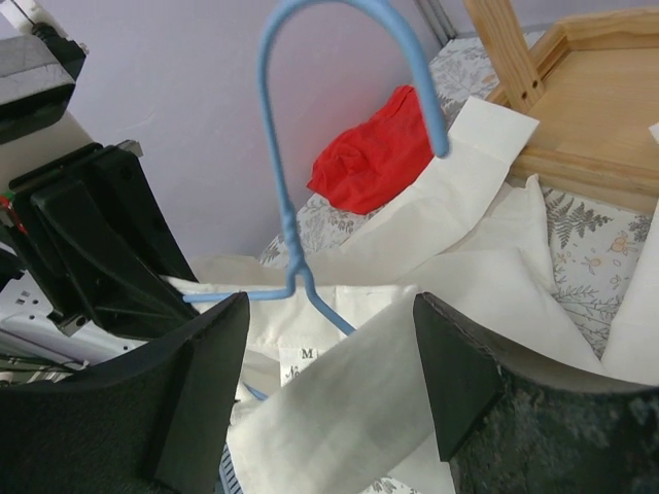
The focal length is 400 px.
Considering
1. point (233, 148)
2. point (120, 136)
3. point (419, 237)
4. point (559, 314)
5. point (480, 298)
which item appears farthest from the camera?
point (233, 148)

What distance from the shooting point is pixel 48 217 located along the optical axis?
184 mm

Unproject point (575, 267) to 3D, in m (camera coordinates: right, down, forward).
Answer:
(0.242, 0.015, 0.400)

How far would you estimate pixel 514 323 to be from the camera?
398mm

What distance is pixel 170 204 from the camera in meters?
0.76

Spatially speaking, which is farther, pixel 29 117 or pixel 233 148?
pixel 233 148

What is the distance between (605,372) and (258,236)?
67.6cm

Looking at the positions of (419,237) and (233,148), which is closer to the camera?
(419,237)

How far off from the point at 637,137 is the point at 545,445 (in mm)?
501

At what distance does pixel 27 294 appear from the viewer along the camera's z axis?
1.517 ft

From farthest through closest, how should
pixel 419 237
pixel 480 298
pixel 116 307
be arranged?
pixel 419 237 → pixel 480 298 → pixel 116 307

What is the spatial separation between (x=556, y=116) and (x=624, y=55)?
0.11 metres

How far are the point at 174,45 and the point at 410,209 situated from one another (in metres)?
0.48

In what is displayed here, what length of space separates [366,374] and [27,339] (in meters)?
0.81

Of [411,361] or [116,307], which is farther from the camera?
[116,307]

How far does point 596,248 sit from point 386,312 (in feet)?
1.11

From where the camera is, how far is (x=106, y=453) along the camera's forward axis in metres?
0.06

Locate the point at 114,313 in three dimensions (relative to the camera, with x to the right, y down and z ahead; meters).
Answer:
(-0.130, 0.037, 0.238)

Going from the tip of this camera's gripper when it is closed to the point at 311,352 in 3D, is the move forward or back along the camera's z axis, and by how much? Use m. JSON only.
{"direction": "forward", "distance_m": 0.075}

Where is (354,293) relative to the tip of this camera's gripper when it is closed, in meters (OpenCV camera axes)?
(0.012, 0.004, 0.072)

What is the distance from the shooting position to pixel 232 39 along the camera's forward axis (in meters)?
0.70

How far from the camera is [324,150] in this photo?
820 mm

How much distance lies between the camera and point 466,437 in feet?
0.31

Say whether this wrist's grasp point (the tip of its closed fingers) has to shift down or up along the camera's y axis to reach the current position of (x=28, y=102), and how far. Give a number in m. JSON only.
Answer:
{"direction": "up", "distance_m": 0.078}

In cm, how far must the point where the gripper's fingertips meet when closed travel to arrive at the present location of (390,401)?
4.4

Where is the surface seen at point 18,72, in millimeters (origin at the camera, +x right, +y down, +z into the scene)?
(-122, -69, 154)

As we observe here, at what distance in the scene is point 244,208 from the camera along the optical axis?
830 mm
